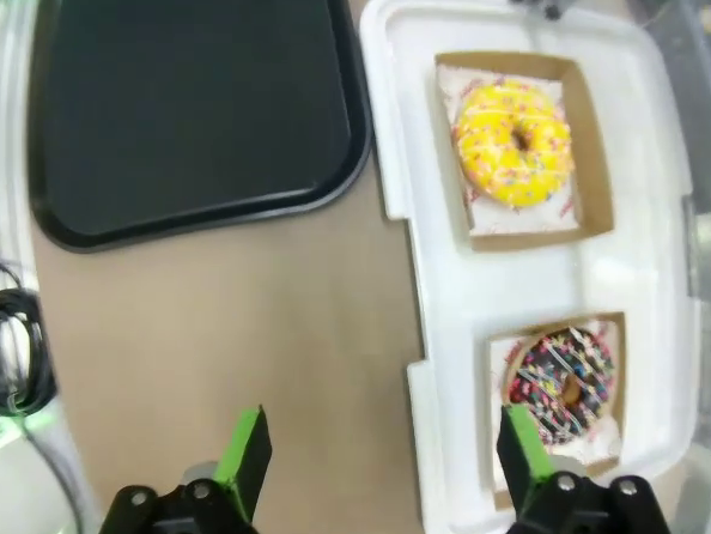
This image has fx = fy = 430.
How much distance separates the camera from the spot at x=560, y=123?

28.5 centimetres.

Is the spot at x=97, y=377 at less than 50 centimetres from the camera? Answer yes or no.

Yes.

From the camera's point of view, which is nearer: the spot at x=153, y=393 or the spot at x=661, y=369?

The spot at x=153, y=393.

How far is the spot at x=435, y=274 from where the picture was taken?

29.7 centimetres.

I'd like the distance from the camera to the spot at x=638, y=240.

33.3 centimetres.

